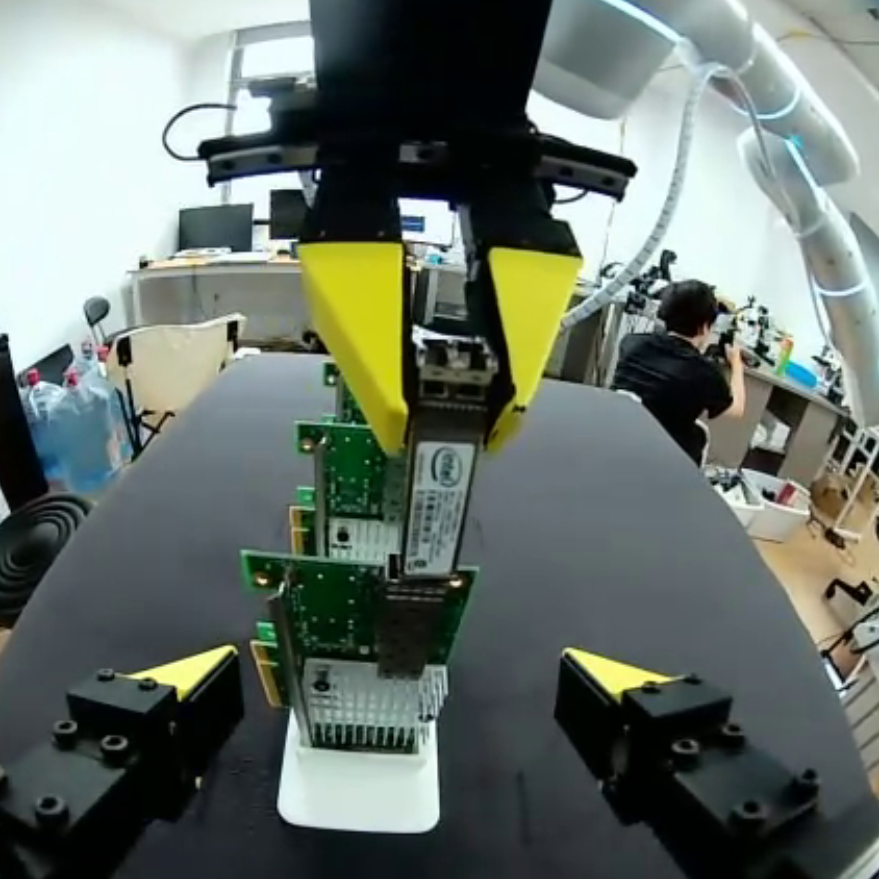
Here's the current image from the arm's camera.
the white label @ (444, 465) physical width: 1 centimetre.
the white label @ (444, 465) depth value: 8 centimetres.
